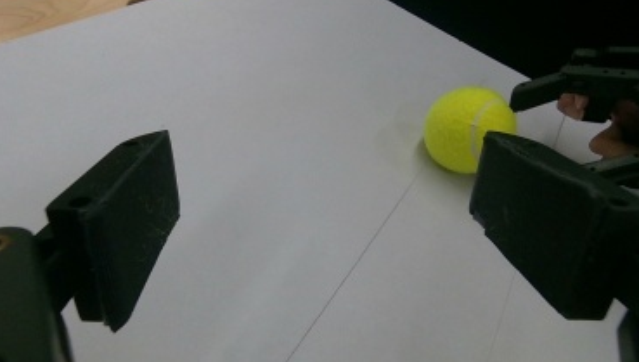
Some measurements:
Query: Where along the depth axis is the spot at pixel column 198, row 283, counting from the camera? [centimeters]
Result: Roughly 19.4 cm from the viewpoint.
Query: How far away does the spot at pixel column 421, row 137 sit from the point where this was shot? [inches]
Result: Roughly 13.3 in from the viewpoint.
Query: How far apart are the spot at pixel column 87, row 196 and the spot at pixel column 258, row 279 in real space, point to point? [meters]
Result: The distance is about 0.149 m.
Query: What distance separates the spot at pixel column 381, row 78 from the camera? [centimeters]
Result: 38.2 cm or so.
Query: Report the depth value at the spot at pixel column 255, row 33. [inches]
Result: Roughly 14.5 in from the viewpoint.
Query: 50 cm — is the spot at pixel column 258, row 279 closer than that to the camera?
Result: yes
